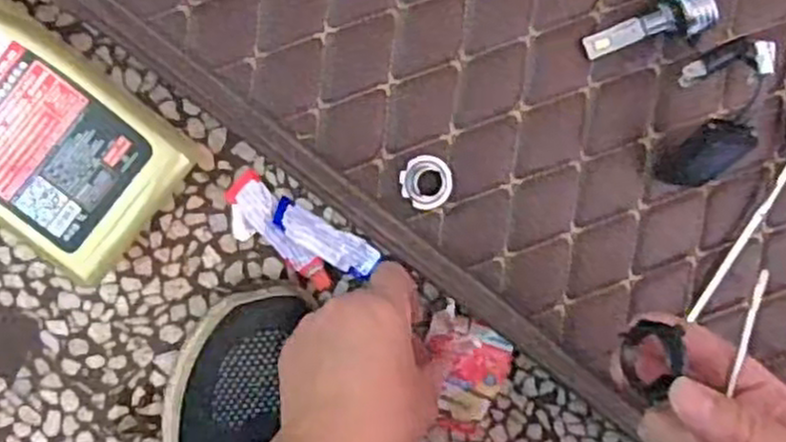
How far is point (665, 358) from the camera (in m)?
0.334
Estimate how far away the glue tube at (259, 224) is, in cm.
47.2
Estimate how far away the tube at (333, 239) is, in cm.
47.4
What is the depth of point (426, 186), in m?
0.459
